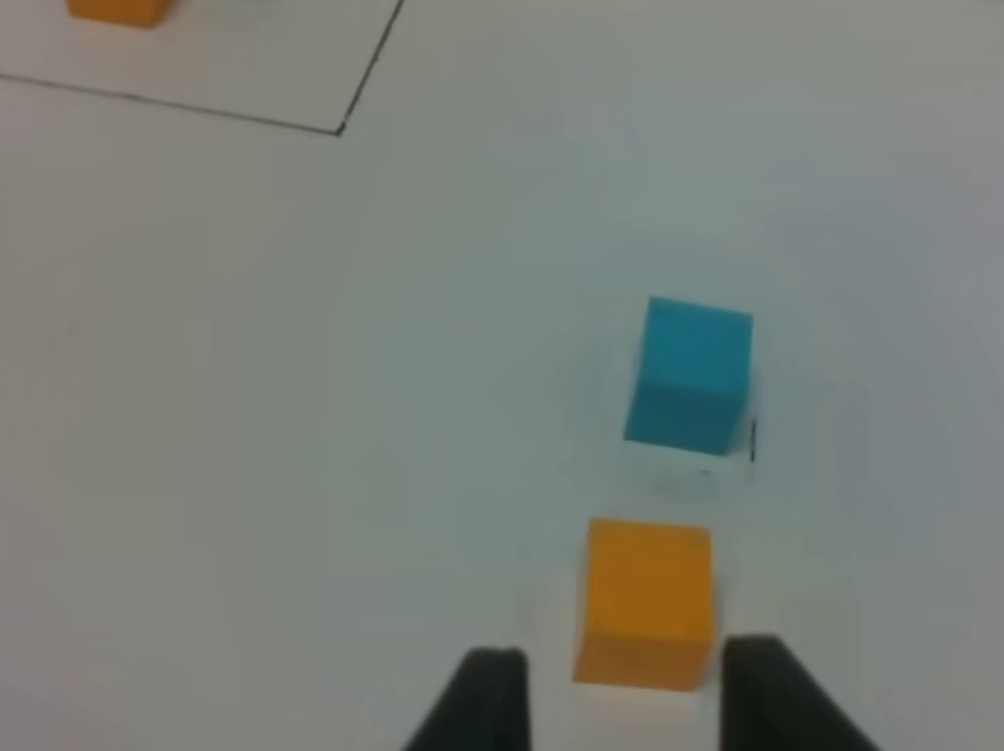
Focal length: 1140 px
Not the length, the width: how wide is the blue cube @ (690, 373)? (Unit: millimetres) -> That'd be about 41 millimetres.
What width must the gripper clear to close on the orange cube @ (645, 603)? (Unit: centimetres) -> That'd be about 4.0 centimetres.
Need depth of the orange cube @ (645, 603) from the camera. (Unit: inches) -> Maybe 13.8 inches.
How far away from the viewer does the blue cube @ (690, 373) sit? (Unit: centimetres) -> About 41.2 centimetres.
